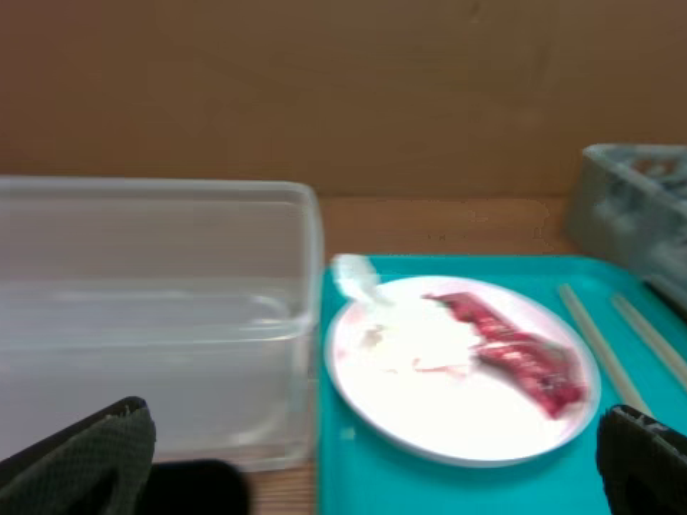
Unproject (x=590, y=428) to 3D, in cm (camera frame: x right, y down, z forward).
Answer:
(16.3, 11.3, 29.3)

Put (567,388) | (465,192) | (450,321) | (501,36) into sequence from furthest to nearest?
(465,192) > (501,36) > (450,321) > (567,388)

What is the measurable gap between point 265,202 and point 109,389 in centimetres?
17.8

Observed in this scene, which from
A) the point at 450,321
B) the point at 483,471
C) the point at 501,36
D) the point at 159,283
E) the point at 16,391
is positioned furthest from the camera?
the point at 501,36

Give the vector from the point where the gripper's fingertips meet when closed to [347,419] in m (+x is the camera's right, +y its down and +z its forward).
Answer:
(-0.004, 0.069, 0.200)

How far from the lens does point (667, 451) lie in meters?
0.070

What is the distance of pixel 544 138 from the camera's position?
1.975 feet

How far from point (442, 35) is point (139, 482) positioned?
1.815 ft

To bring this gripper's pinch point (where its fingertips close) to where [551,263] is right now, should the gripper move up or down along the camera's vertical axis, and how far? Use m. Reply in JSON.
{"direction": "up", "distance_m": 0.028}

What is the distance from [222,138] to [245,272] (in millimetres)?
239

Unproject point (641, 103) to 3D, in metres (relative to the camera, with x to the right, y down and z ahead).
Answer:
(0.398, -0.206, 0.589)

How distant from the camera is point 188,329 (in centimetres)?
37.3

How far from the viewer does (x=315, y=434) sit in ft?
0.921

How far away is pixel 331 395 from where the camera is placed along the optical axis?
0.989ft

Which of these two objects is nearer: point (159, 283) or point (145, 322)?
point (145, 322)

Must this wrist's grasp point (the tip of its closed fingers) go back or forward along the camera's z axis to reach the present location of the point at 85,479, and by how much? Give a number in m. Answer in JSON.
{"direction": "back", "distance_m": 0.018}

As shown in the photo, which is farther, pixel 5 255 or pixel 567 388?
pixel 5 255

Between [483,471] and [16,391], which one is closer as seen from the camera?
[16,391]

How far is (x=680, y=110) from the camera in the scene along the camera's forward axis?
0.597 metres

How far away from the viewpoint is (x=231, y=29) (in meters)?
0.514

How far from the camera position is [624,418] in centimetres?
8.3

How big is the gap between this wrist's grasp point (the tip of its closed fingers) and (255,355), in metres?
0.140

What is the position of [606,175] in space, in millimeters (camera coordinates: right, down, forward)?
(280, -88, 475)

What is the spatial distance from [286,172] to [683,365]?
18.38 inches

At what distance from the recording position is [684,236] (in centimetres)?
38.6

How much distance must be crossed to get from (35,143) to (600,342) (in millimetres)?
634

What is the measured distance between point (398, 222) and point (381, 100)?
150 millimetres
